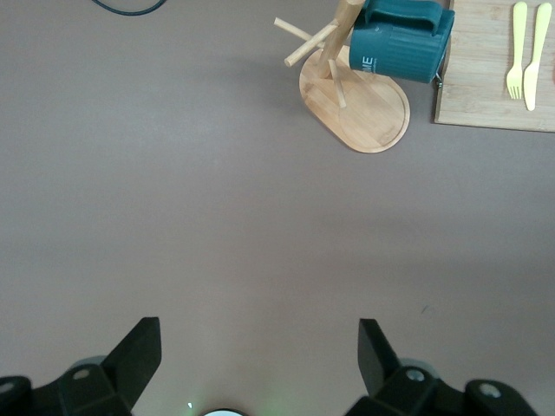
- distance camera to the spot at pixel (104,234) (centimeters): 65.1
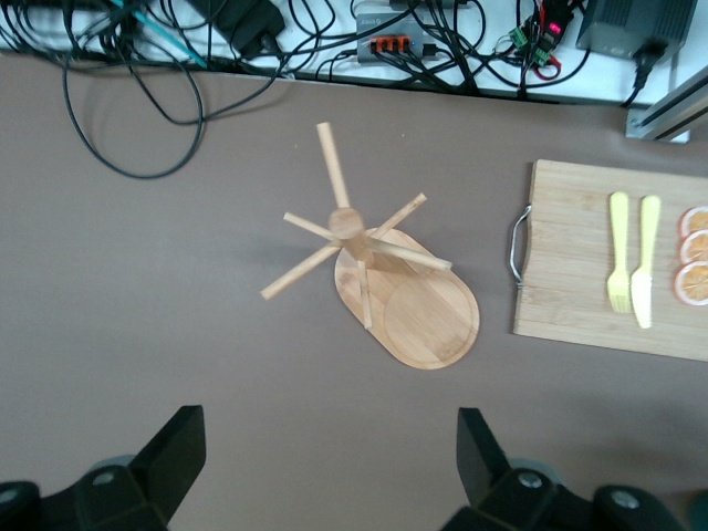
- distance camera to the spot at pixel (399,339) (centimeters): 58.3
